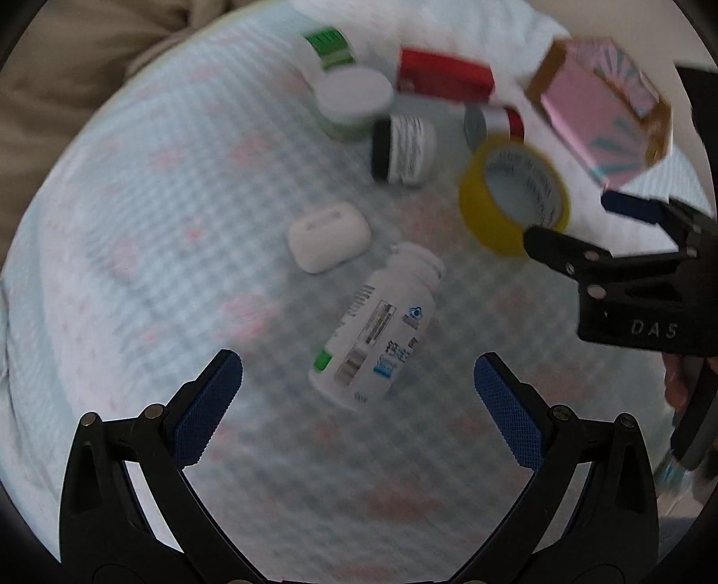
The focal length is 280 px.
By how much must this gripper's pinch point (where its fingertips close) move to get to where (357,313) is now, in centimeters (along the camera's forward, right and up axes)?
(4.9, 0.0, 1.1)

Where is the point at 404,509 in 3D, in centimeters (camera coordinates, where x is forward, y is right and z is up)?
(17.0, 4.0, -19.6)

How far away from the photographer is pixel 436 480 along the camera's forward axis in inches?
6.94

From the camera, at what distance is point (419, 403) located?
0.639ft

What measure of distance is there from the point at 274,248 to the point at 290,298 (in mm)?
46

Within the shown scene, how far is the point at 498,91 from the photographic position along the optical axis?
0.28 m

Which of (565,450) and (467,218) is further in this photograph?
(467,218)

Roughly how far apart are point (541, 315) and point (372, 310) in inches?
6.37

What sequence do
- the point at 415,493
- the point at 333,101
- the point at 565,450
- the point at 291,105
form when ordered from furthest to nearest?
the point at 291,105, the point at 333,101, the point at 415,493, the point at 565,450

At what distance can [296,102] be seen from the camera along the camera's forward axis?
270 mm

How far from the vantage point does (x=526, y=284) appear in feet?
0.71

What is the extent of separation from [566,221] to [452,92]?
0.19 meters

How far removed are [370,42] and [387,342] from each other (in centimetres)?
42.5

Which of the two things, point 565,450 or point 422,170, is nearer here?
point 565,450

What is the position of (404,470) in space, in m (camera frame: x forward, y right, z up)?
(0.180, 0.038, -0.155)

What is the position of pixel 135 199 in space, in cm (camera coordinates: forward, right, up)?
(24.1, -26.8, 9.4)

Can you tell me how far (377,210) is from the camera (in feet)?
0.77

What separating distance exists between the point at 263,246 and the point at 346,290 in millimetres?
82

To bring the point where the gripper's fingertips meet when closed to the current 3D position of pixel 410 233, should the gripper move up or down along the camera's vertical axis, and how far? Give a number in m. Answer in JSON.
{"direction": "up", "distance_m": 0.072}

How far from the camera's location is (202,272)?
0.22 metres

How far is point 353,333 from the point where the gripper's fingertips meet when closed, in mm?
42

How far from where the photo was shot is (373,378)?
6.52 inches

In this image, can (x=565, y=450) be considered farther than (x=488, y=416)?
No

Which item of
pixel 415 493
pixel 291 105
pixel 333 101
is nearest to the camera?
pixel 415 493

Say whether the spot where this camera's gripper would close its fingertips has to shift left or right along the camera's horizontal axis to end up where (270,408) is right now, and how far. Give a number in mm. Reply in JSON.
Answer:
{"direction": "left", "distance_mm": 70}

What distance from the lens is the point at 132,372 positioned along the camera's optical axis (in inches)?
7.70

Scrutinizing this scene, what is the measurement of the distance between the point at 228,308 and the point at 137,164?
260 millimetres
